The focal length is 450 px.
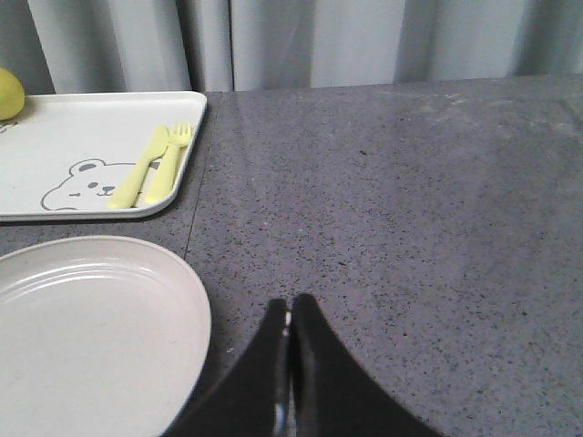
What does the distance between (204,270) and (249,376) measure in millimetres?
278

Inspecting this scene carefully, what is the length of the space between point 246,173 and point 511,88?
0.408 m

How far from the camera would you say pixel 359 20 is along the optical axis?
61.2cm

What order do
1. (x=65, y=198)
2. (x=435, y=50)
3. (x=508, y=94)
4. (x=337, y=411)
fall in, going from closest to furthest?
(x=337, y=411) < (x=65, y=198) < (x=508, y=94) < (x=435, y=50)

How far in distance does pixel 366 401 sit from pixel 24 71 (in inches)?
28.68

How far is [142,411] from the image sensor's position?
0.254 m

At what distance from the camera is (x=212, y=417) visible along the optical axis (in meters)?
0.066

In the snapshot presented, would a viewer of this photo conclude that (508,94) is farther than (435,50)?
No

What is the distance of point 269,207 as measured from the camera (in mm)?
412

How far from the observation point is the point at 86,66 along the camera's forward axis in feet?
2.083

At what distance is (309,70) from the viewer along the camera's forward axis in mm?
659

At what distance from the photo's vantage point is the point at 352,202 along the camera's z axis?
1.366ft

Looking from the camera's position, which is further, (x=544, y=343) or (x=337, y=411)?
(x=544, y=343)

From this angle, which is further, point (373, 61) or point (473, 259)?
point (373, 61)

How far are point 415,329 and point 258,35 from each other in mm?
457

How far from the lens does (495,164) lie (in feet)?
1.524

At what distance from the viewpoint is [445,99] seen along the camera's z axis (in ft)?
1.972

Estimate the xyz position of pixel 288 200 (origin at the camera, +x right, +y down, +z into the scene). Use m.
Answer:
(0.000, -0.007, 0.420)

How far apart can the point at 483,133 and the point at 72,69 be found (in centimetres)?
54.2

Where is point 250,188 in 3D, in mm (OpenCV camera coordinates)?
(-38, -19, 438)

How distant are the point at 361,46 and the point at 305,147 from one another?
0.729 ft

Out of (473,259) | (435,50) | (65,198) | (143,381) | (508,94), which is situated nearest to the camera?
(143,381)

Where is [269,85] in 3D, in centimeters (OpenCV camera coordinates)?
(-2.9, -18.0, 65.7)
